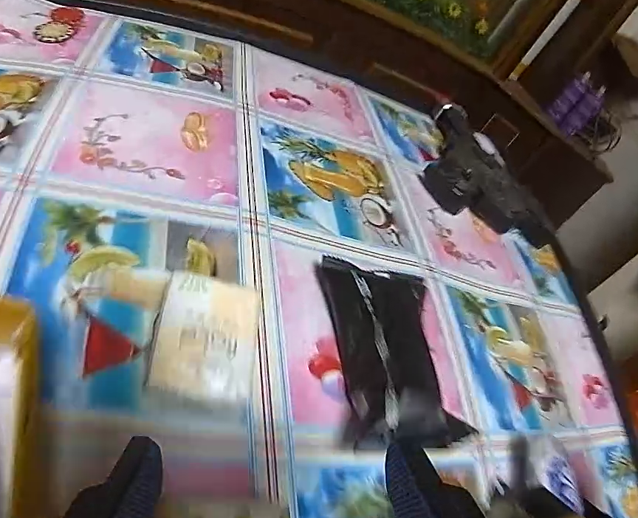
The pale pack near (207, 337) appears at a camera distance of 202 millimetres.
The segment joining the surface at (304, 352) and the surface at (481, 0) has a length of 1352 millimetres.
The surface at (210, 205) sits 288 millimetres from the camera.
Depth comparison of the surface at (564, 482) and the surface at (339, 508): the farther is the surface at (564, 482).
The depth of the surface at (534, 142) is 1341 millimetres.
A straight line from the pale pack near (207, 337) to the surface at (210, 205) would be 113 millimetres long.
